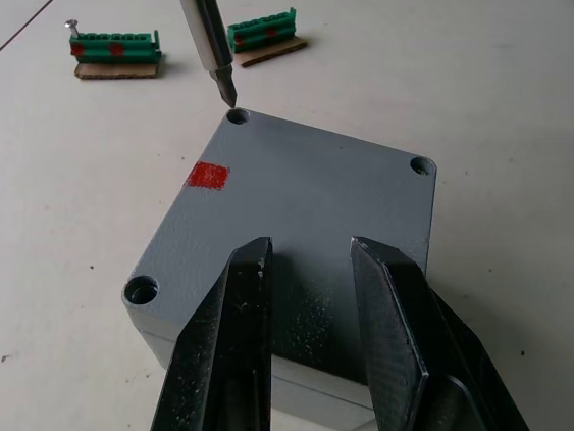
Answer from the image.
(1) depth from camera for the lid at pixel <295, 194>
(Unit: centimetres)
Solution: 11.9 cm, roughly.
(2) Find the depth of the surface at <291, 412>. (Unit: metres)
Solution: The depth is 0.128 m.
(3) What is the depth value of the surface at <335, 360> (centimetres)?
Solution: I'd estimate 8.8 cm.
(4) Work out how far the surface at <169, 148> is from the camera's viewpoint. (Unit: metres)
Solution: Looks like 0.202 m.
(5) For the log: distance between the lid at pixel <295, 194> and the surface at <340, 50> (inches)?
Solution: It's about 7.2 in.
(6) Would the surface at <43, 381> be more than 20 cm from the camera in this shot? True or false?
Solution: False.
